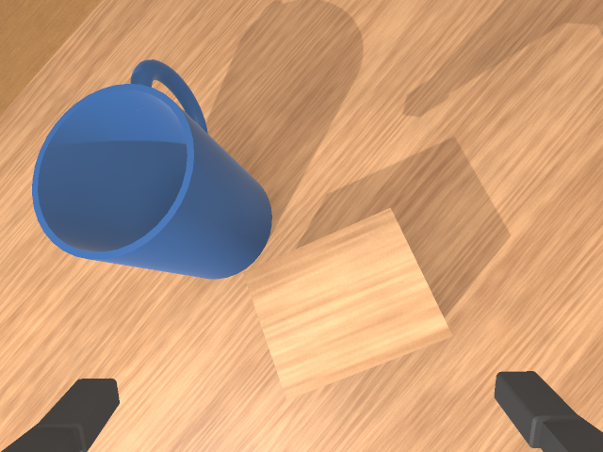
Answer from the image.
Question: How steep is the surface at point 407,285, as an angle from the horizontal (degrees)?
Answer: 0

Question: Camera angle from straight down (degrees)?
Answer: 18

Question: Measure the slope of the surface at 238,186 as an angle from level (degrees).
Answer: 90

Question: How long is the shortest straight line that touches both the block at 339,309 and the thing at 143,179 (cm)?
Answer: 2.0

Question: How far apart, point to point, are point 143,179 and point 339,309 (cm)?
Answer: 14.3

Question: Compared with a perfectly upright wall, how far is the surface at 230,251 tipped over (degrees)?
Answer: 0

